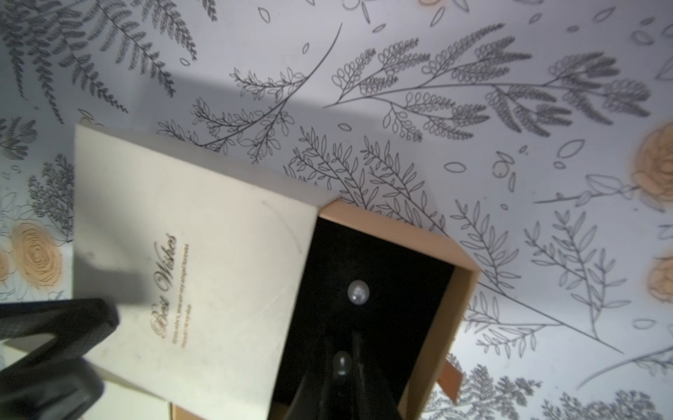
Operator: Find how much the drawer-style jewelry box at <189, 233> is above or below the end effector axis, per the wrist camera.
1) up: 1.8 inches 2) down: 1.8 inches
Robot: 1
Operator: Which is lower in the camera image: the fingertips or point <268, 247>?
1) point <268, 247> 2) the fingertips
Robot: 2
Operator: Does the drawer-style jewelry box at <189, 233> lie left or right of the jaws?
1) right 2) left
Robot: 2
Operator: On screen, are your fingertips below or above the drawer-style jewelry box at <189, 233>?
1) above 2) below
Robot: 2
